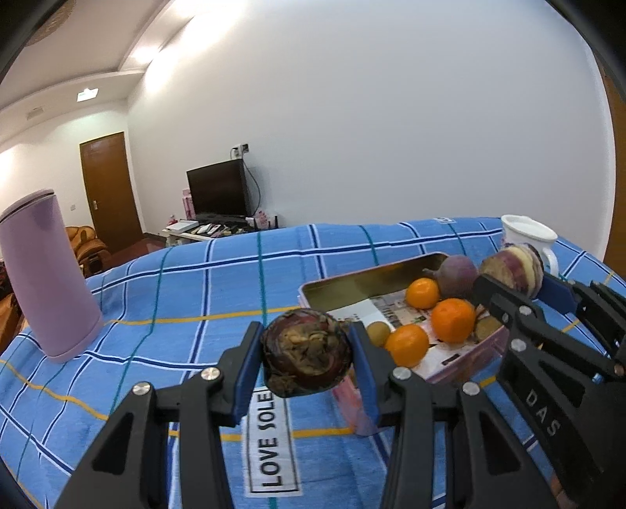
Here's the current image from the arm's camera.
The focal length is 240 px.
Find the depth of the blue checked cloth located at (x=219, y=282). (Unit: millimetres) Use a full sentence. The camera is separated from the blue checked cloth located at (x=219, y=282) by 308 millimetres.
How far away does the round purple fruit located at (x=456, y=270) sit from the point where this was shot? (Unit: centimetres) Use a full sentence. From the lens, the round purple fruit located at (x=456, y=270) is about 21.5 centimetres away.
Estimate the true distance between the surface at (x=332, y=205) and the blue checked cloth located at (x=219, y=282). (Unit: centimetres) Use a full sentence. Measured in 3D, the distance from the surface at (x=332, y=205) to the blue checked cloth located at (x=219, y=282) is 122.6 centimetres.
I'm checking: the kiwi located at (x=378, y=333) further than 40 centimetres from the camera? no
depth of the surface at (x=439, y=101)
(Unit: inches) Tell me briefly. The surface at (x=439, y=101) sits 32.0 inches from the camera.
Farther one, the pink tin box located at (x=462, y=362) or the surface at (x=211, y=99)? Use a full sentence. Comparing how far the pink tin box located at (x=462, y=362) and the surface at (x=211, y=99) are from the camera, the farther is the surface at (x=211, y=99).
